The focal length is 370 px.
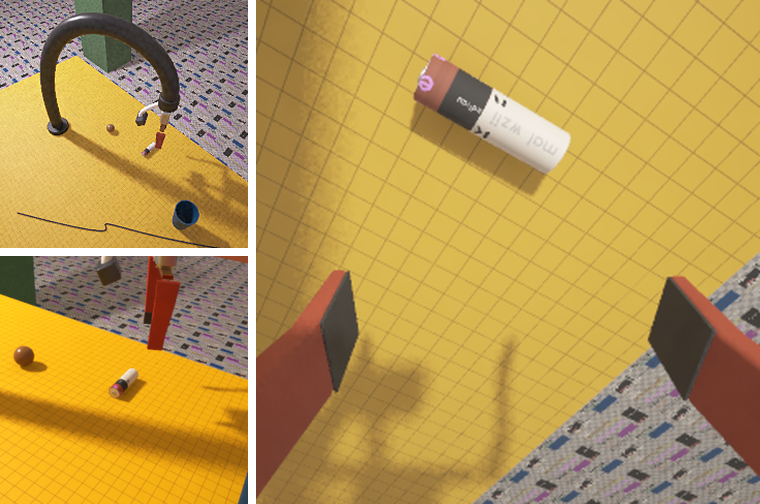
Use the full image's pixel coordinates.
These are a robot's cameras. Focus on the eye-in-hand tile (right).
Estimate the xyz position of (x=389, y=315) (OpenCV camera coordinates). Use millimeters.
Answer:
(-76, 40, 232)

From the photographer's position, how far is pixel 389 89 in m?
0.166

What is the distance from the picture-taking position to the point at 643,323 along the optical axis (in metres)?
0.250

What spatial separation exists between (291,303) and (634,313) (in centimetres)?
21.3

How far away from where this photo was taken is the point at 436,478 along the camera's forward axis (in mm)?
322

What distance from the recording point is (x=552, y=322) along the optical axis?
0.801 feet

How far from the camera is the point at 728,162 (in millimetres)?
201

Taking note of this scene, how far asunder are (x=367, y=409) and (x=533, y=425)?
0.125 metres

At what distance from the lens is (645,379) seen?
1288mm

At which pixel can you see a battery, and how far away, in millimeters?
(490,114), 157 millimeters

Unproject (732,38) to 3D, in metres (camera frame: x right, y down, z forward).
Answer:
(0.095, -0.092, 0.172)

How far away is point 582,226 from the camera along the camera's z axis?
0.212 m

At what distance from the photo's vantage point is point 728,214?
0.216 m

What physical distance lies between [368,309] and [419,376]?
0.215ft
